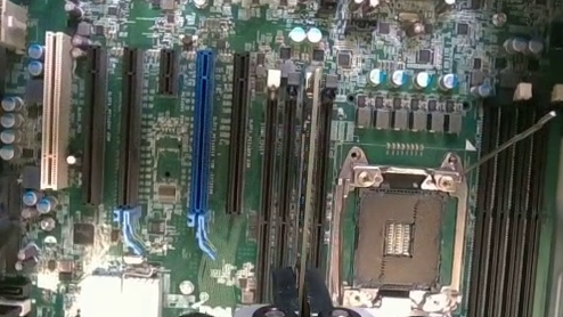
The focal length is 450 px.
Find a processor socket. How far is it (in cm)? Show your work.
Pixel: (397, 233)
Edges: (396, 290), (403, 191)
Apparent size = √((403 - 396)² + (290 - 191)²) = 99 px
Actual size ≈ 5.8 cm
Depth = focal length × actual size / apparent size = 450 × 5.8 / 99 = 26.4 cm
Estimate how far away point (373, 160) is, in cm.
25.7
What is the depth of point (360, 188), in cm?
25.5
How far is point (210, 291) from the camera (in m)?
0.260
